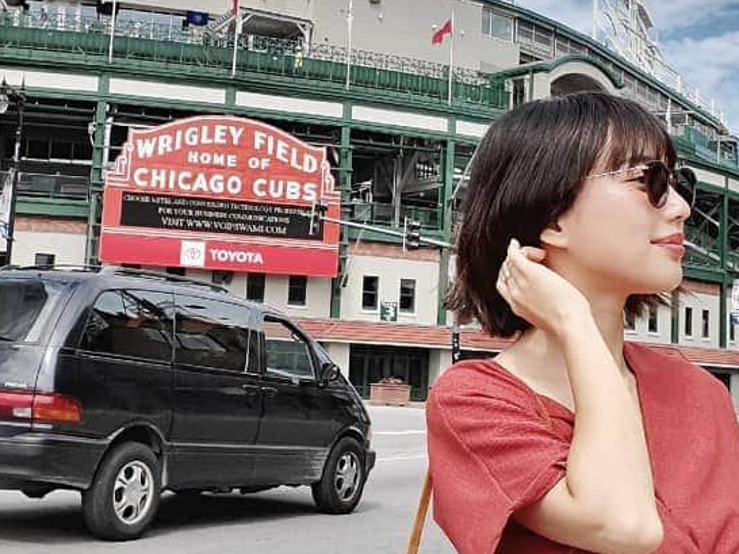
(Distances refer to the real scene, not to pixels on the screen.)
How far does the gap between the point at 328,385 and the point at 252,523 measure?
5.10 feet

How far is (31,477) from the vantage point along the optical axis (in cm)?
914

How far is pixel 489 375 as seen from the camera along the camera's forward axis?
2049 mm

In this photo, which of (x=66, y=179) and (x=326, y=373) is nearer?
(x=326, y=373)

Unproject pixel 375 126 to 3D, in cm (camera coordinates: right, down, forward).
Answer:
(24, -583, 4824)

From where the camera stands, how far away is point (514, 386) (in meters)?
2.03

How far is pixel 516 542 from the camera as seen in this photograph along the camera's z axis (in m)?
1.96

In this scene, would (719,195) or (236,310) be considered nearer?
(236,310)

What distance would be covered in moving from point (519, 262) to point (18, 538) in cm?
825

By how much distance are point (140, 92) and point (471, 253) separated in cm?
4463

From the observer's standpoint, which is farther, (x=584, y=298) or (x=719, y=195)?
(x=719, y=195)

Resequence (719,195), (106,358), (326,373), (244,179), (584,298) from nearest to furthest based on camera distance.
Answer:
1. (584,298)
2. (106,358)
3. (326,373)
4. (244,179)
5. (719,195)

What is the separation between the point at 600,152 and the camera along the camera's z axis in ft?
7.08

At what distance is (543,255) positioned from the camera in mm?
2160

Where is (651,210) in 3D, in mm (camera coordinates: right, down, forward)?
(484, -114, 2130)

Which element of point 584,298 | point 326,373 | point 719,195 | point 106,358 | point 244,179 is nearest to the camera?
point 584,298

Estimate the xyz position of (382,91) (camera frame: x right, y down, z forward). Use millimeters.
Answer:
(509, -7298, 48818)

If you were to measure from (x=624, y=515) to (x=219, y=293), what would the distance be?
30.8 feet

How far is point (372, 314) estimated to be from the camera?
47543 millimetres

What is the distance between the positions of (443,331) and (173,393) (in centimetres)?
3807

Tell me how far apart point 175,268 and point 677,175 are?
44272mm

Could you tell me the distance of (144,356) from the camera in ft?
32.7

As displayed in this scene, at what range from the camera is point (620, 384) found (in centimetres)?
190
